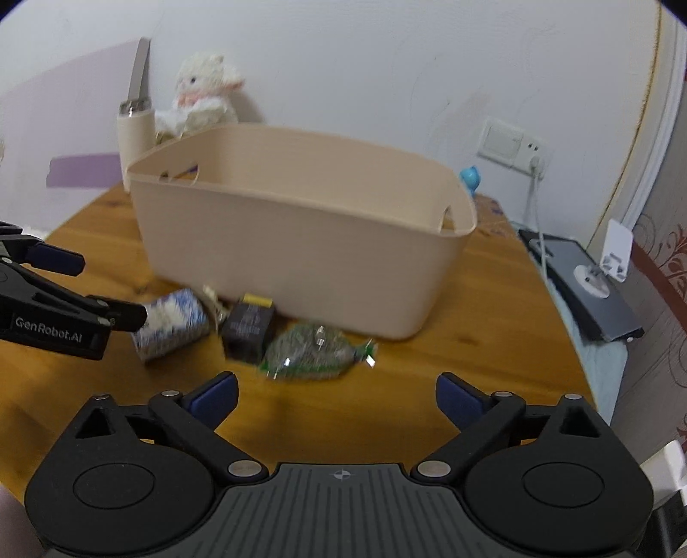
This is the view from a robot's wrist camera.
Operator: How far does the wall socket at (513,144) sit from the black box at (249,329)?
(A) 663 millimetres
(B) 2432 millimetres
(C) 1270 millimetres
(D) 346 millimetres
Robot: (A)
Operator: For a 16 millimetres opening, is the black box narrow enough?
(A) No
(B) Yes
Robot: (A)
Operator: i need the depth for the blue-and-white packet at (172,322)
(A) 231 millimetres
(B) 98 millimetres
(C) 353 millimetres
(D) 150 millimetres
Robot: (A)
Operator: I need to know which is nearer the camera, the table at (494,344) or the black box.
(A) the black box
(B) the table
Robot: (A)
